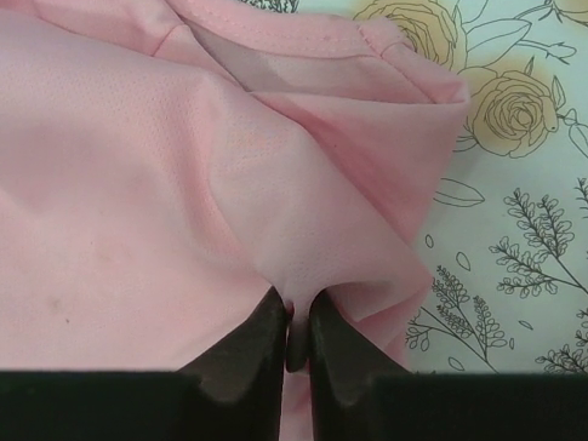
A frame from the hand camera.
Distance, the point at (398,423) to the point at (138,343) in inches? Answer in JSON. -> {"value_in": 6}
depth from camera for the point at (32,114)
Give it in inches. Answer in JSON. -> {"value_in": 6}
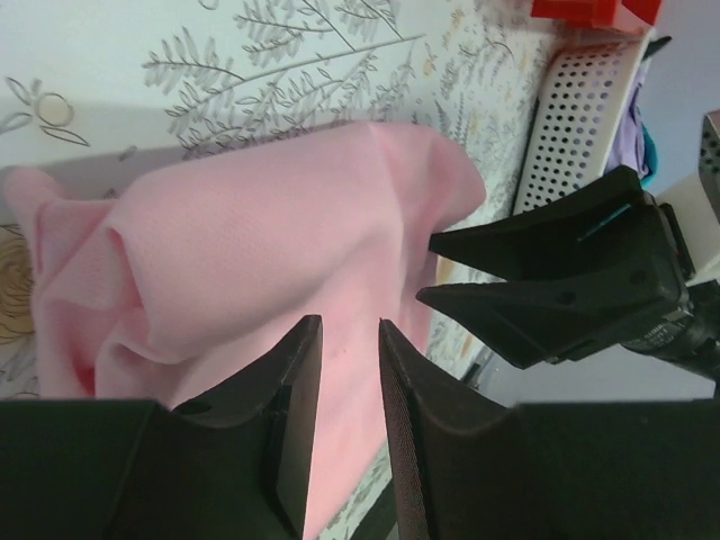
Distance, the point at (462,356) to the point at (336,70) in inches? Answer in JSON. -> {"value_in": 18}
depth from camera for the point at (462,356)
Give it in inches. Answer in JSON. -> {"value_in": 23}
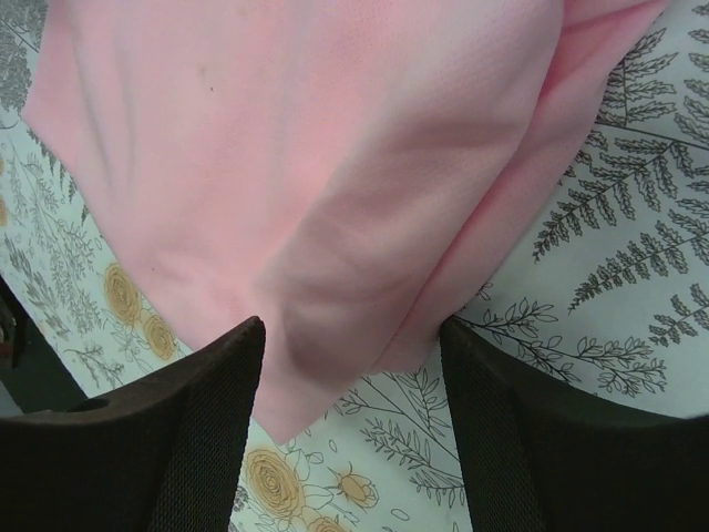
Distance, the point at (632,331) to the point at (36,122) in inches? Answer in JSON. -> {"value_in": 12}
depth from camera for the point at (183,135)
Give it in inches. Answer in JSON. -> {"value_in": 7}
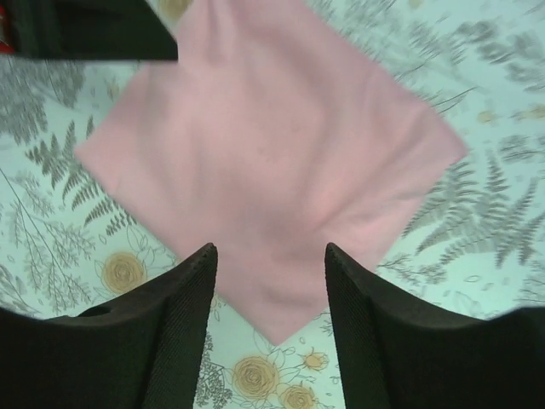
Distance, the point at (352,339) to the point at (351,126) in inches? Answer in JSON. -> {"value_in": 8}
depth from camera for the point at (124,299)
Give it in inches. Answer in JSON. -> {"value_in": 3}
